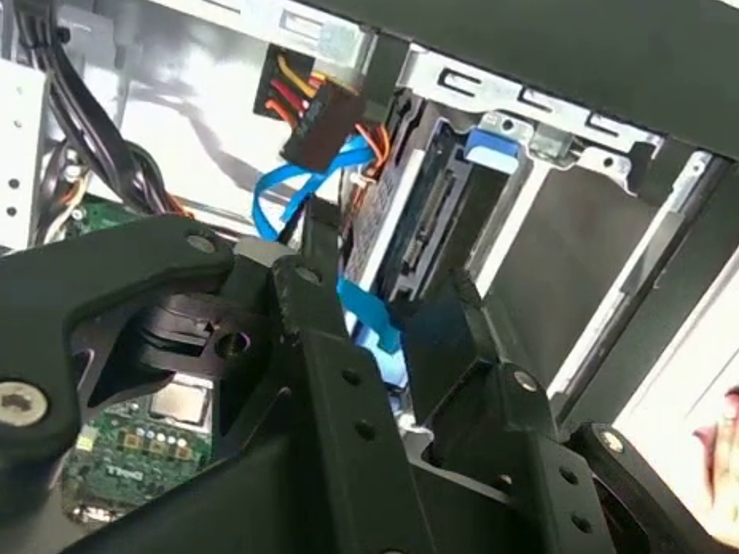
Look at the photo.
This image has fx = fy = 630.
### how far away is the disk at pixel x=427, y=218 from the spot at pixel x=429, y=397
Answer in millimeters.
~94 millimeters

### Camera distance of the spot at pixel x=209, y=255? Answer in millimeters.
~113 millimeters

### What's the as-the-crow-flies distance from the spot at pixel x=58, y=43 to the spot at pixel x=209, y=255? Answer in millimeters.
~143 millimeters

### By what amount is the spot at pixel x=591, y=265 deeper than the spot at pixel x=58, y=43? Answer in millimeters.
~64 millimeters

